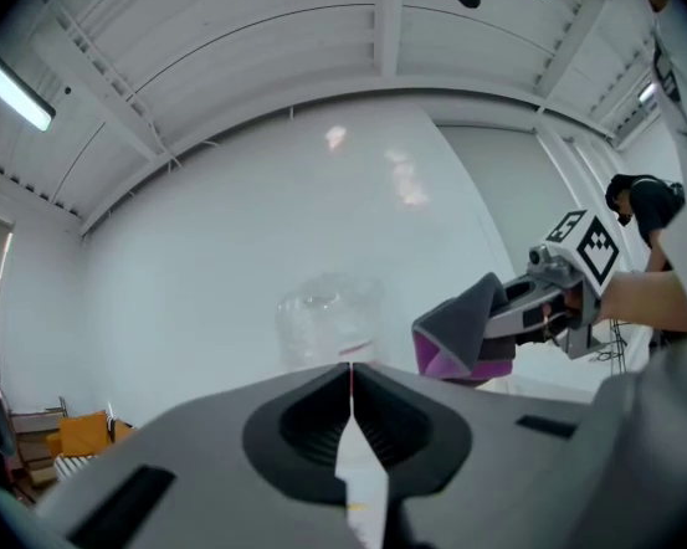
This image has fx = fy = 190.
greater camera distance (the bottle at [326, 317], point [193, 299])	point [193, 299]
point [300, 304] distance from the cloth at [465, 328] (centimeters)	32.2
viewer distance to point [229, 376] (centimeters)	74.8
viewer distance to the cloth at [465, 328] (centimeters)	17.7
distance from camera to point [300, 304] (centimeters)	40.5
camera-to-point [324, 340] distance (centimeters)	37.8
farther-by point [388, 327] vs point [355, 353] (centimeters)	37.9
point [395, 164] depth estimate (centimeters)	94.8
